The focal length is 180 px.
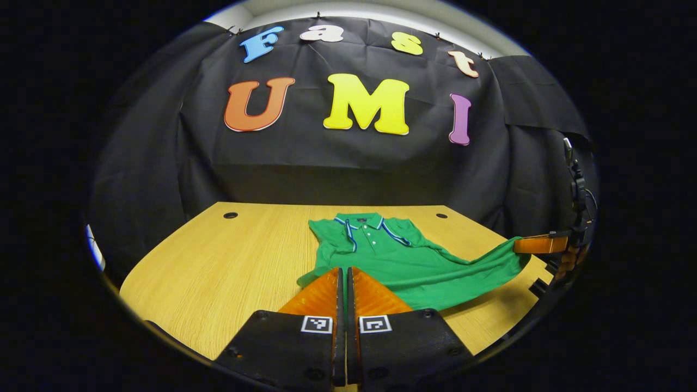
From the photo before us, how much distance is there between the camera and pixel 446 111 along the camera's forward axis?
2.002 ft

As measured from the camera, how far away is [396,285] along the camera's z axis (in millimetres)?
221

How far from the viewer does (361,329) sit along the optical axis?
0.057m

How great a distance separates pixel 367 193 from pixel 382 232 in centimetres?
28.0

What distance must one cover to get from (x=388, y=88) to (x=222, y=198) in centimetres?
88.9

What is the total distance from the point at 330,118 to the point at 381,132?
210mm

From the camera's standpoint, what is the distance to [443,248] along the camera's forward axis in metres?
0.372

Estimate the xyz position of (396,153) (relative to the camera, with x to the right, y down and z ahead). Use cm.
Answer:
(19.6, -21.7, 65.9)

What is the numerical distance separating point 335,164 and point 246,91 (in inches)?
21.61

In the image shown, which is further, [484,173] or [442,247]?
[484,173]

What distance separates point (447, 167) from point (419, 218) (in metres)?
0.326

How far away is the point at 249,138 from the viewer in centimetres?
55.9

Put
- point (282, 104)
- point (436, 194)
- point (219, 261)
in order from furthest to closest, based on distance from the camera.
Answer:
point (436, 194) → point (282, 104) → point (219, 261)

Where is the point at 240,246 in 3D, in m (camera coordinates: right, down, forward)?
(-0.251, 0.120, 0.342)

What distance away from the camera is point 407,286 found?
8.84 inches

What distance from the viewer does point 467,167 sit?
25.65 inches

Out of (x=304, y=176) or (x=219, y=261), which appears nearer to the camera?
(x=219, y=261)

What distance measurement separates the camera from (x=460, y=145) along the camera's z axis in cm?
64.0

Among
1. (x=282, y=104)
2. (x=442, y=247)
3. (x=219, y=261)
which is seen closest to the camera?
(x=219, y=261)

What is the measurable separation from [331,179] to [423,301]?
55.8cm

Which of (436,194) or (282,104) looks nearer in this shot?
(282,104)

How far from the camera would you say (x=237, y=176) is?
0.590 meters

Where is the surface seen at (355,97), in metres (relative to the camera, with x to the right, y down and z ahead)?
(0.034, -0.470, 0.579)
